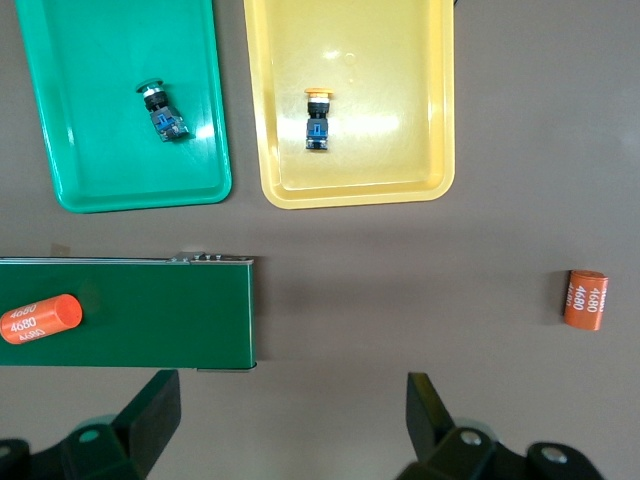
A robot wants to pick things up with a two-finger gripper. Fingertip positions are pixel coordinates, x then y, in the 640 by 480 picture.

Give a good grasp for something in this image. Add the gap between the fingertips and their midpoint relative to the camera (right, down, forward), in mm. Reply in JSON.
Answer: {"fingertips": [[300, 121], [335, 122]], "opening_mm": 48, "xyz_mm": [-6, -165, 531]}

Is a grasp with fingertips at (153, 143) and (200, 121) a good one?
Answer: Yes

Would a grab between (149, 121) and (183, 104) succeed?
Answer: Yes

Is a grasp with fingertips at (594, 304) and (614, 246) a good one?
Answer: No

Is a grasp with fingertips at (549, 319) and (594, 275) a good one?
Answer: No

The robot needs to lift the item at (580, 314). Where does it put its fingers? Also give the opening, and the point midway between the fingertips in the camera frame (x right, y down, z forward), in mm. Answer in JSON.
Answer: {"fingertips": [[550, 301], [606, 302]], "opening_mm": 82, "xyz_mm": [379, 89, 568]}

